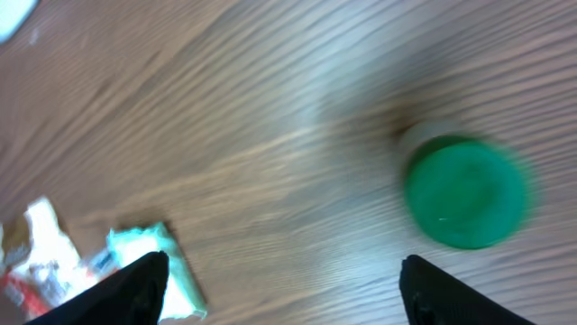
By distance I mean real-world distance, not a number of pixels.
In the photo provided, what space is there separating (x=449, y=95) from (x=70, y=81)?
1.203 ft

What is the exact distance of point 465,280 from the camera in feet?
0.848

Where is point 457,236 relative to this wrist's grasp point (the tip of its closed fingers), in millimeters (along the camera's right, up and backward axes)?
(99, -9, -73)

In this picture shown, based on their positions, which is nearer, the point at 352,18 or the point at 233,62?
the point at 352,18

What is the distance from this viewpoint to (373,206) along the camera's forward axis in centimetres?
26.2

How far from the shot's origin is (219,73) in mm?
265

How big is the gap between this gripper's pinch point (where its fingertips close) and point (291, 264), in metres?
0.220

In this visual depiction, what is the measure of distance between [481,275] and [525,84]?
162 millimetres

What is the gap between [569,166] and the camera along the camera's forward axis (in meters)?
0.215

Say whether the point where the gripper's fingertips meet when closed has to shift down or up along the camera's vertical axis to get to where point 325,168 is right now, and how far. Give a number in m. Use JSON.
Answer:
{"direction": "up", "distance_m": 0.028}

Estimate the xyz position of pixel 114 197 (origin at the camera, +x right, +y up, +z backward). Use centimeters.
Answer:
(-20.0, -4.2, -34.0)

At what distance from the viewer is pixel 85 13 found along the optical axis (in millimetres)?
282

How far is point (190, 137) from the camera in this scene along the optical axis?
0.292 m

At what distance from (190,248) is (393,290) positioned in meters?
0.220

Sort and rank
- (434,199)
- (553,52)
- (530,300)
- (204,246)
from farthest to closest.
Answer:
(204,246)
(530,300)
(553,52)
(434,199)

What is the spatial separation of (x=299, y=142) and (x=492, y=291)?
215 mm

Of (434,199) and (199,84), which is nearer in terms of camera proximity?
(434,199)

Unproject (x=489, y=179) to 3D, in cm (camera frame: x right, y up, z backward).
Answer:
(10.8, -1.0, -15.4)

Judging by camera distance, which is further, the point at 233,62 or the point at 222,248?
the point at 222,248

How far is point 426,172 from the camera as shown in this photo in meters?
0.163

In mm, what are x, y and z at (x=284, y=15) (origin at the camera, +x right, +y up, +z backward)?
(-1, 118, -237)

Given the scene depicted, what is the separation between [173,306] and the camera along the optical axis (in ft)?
1.116

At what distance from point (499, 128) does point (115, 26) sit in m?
0.347

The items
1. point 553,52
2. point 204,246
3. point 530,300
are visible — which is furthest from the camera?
point 204,246

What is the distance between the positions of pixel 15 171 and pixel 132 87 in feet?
0.735

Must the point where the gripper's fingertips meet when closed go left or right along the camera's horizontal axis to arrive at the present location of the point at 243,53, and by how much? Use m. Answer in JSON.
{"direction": "left", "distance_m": 0.036}

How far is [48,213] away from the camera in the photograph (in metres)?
0.366
